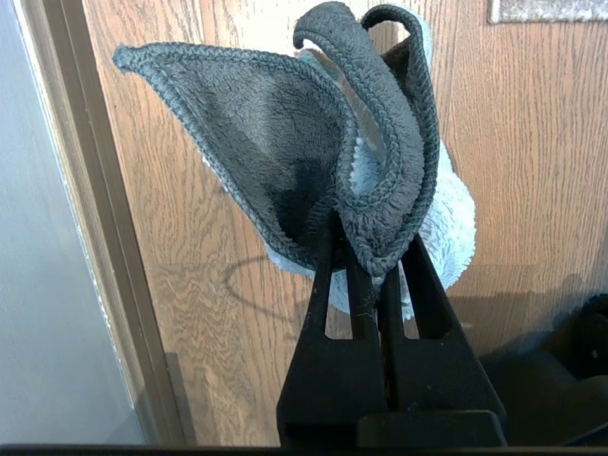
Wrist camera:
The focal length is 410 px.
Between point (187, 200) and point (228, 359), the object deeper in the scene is point (228, 359).
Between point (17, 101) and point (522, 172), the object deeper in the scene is point (522, 172).
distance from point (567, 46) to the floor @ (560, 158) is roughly 11.6 centimeters
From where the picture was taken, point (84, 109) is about 42.3 centimeters away.
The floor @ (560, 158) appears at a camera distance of 44.4 centimeters.
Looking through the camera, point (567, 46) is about 39.8 centimeters away.
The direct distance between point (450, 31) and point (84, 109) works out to 37.0 centimeters.
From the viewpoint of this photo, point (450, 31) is 40.3 centimeters away.
